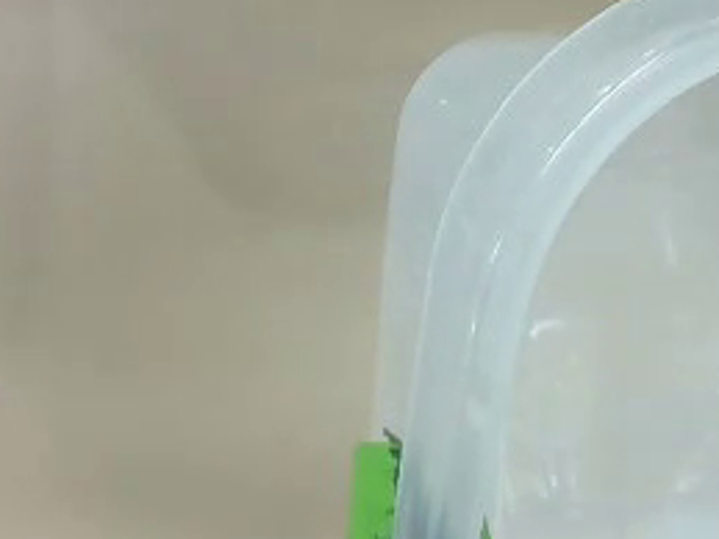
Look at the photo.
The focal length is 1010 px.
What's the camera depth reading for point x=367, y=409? 358 mm.
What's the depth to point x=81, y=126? 306 mm.
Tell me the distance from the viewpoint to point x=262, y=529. 368 mm.
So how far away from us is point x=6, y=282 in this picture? 319 mm.
